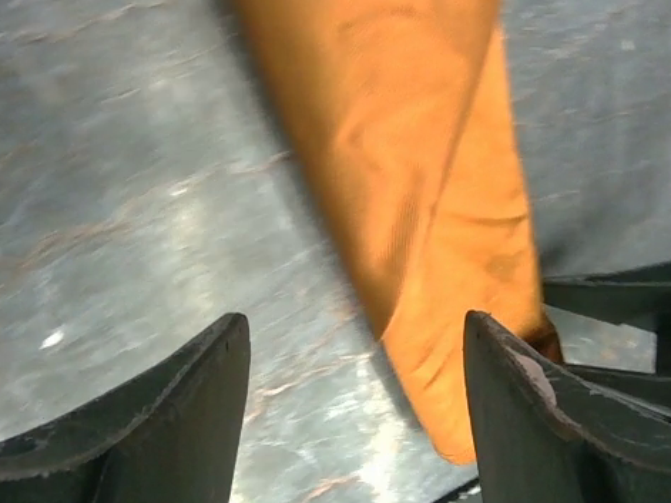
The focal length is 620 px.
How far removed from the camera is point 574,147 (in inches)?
11.23

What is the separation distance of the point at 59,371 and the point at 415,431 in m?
0.17

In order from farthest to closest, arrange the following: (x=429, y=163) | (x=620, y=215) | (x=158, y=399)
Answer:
(x=620, y=215), (x=429, y=163), (x=158, y=399)

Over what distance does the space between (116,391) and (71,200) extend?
0.10 metres

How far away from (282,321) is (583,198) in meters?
0.17

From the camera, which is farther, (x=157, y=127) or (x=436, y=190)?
(x=436, y=190)

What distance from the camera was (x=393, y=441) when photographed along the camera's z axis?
0.952 feet

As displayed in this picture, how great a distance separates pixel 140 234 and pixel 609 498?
0.16 m

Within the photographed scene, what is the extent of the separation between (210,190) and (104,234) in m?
0.03

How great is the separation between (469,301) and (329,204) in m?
0.09

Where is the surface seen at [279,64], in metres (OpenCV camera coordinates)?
(-0.016, -0.053, 0.176)

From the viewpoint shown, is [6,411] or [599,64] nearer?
[6,411]

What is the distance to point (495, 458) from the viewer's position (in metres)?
0.11

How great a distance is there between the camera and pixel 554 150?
278mm

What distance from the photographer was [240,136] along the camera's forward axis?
0.20 m

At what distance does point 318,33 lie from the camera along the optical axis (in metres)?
0.17

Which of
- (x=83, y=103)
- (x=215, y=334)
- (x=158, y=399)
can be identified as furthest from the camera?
(x=83, y=103)

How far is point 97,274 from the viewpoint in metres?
0.19

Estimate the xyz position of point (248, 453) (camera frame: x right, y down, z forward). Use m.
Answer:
(-0.034, 0.080, 0.244)

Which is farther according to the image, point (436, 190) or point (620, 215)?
point (620, 215)

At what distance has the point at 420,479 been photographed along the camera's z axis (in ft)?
1.03

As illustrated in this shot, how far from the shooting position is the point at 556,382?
97 millimetres

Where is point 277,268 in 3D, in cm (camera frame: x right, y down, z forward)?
(-2.1, 0.6, 22.1)
